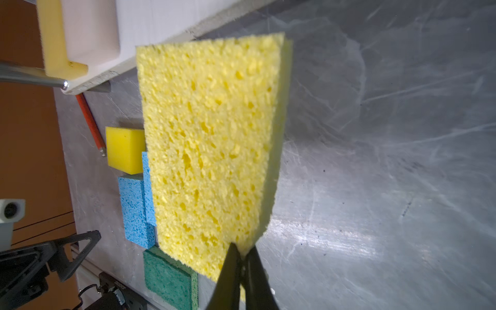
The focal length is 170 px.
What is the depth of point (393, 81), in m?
0.140
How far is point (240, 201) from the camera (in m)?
0.075
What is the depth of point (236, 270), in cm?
7.3
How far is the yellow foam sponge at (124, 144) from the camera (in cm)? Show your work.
Actual span: about 7.2 cm
Opposite edges: (123, 171), (126, 128)
Span in pixels = sqrt((126 - 123)^2 + (171 - 128)^2) = 43 px
Depth = focal length * actual span / span in pixels = 170 * 7.2 / 43 = 28.5 cm
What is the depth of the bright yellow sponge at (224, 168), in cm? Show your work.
Actual span: about 8.2 cm
Opposite edges: (212, 40), (232, 241)
Span in pixels = sqrt((232 - 212)^2 + (241 - 40)^2) = 202 px
Depth = focal length * actual span / span in pixels = 170 * 8.2 / 202 = 6.9 cm
